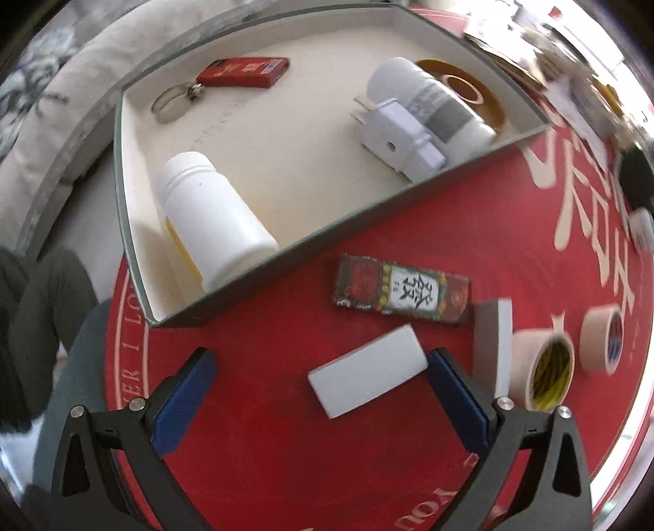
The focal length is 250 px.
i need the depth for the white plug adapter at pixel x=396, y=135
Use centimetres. 9.7
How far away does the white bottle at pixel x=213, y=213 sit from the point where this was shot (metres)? 0.083
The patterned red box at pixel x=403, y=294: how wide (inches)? 0.8
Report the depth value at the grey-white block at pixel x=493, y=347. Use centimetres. 9.3
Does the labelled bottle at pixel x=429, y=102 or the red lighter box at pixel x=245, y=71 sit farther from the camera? red lighter box
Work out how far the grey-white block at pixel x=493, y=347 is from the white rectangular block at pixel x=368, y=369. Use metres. 0.061
